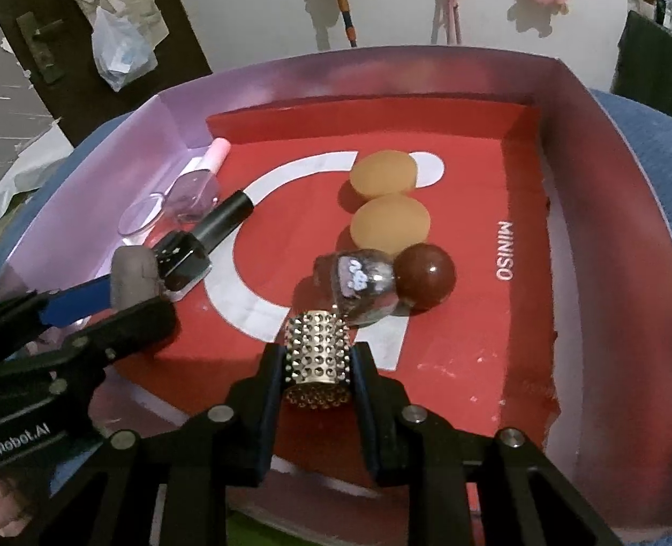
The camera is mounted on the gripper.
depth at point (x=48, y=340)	15.5 centimeters
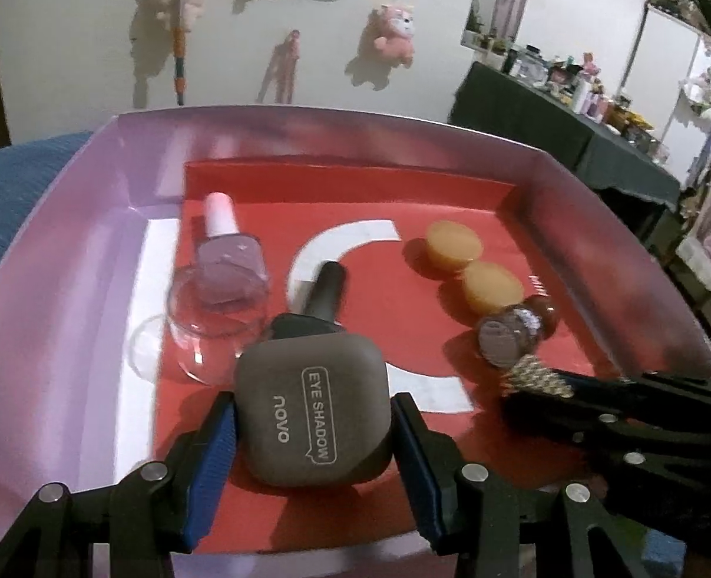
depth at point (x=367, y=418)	10.6 centimeters
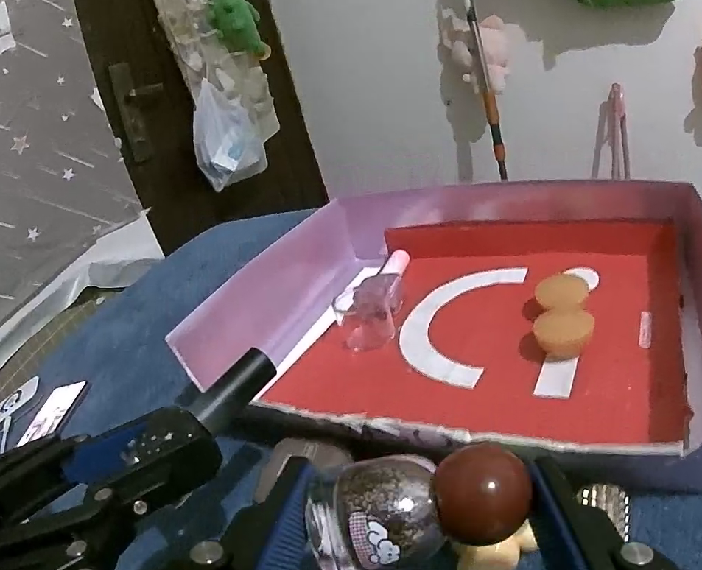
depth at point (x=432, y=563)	16.5 centimeters
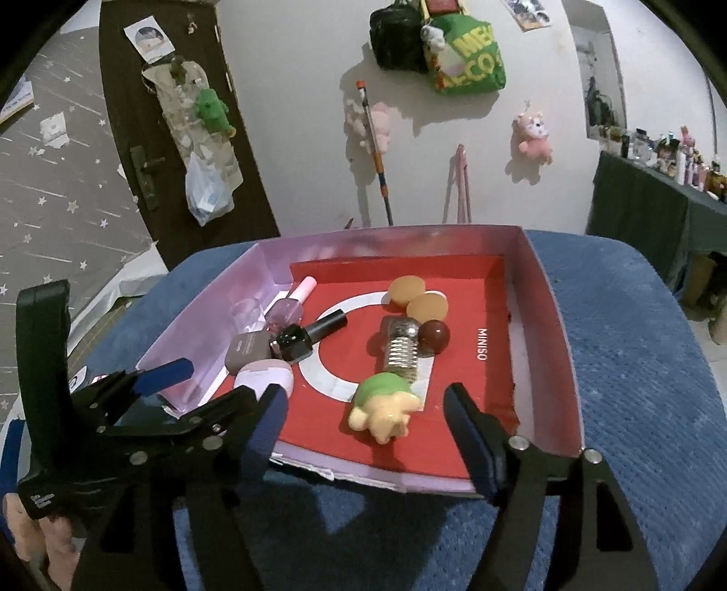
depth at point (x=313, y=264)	33.2 centimeters
